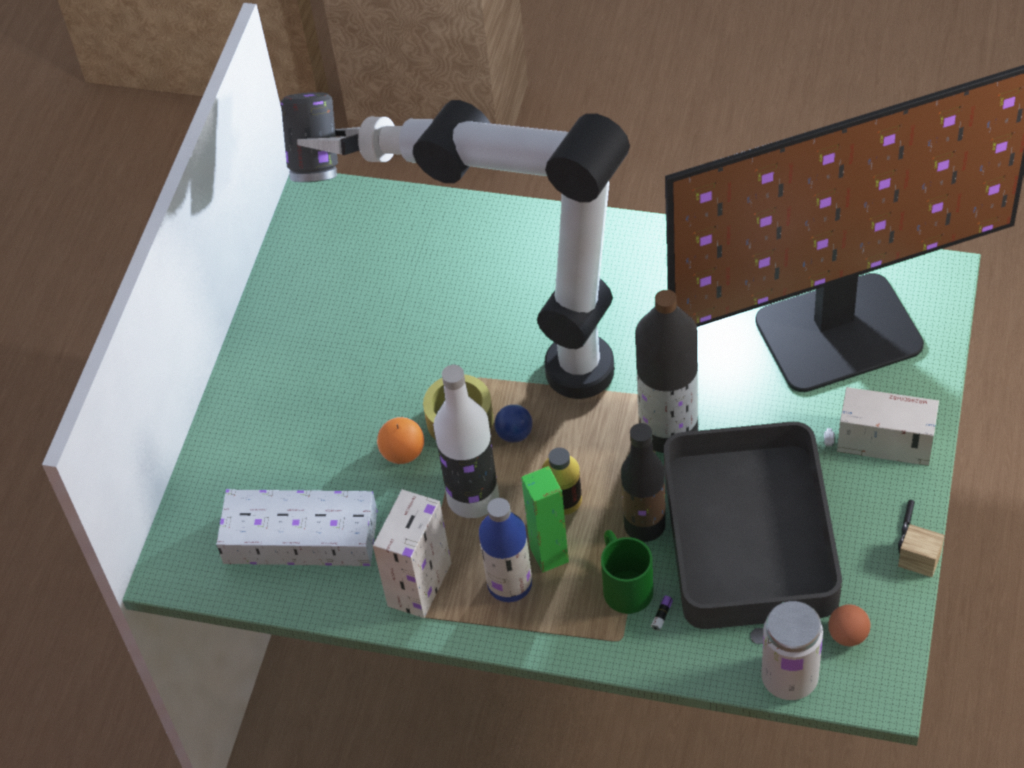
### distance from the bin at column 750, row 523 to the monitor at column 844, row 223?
around 0.45 meters

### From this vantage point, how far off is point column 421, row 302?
around 3.21 meters

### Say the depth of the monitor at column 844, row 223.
around 2.90 meters

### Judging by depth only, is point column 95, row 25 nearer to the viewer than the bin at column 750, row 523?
no

